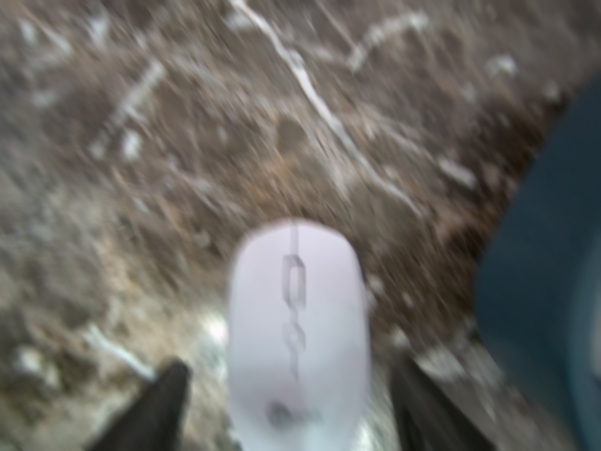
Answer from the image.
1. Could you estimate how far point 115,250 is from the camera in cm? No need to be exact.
The distance between the lens and point 115,250 is 14 cm.
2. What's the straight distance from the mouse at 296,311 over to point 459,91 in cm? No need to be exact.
From the mouse at 296,311 to point 459,91 it is 12 cm.
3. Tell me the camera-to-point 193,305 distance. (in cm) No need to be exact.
Along the camera's viewing axis, point 193,305 is 14 cm out.
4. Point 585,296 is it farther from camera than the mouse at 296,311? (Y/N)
N
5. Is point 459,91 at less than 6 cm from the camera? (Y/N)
N
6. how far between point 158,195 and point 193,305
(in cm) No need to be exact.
distance from point 158,195 to point 193,305 is roughly 6 cm
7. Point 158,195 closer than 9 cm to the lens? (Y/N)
N
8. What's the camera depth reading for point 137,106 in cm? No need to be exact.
From the viewpoint of this photo, point 137,106 is 14 cm away.
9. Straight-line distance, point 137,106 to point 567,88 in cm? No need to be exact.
A string stretched from point 137,106 to point 567,88 would measure 21 cm.
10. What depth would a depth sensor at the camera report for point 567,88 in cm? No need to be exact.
The estimated depth of point 567,88 from the camera is 14 cm.
